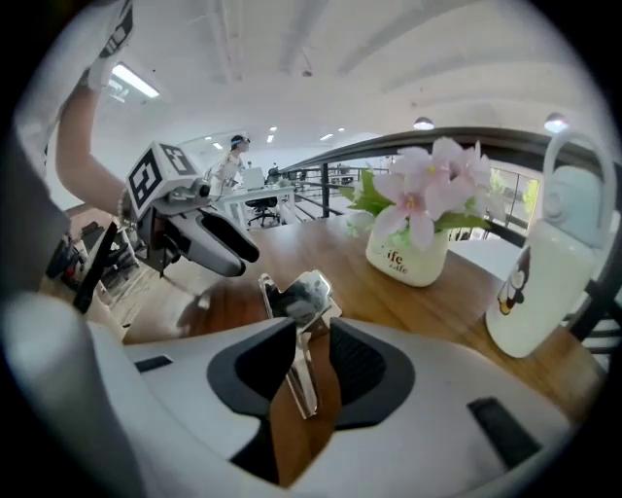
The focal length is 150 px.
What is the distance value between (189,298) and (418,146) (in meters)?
0.69

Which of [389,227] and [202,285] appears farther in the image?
[202,285]

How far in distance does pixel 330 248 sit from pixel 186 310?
0.28m

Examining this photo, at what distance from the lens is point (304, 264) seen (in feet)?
0.85

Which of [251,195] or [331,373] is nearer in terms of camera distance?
[331,373]

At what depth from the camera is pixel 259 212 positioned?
3.34 meters

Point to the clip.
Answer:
(297, 303)

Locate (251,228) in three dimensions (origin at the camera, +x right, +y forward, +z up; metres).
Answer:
(-1.284, 2.956, 0.381)

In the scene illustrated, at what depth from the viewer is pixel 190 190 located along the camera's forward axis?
154mm

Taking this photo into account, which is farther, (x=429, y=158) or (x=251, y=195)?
(x=251, y=195)

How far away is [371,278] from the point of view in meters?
0.21

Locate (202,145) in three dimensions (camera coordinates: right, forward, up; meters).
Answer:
(-3.193, 3.179, 2.946)

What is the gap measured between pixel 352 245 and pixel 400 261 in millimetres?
131

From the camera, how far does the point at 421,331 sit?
0.12 meters

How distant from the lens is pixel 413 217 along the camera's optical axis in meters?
0.11

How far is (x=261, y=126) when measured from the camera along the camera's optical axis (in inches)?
138.77

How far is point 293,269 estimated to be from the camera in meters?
0.24

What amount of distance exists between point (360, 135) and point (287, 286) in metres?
5.50
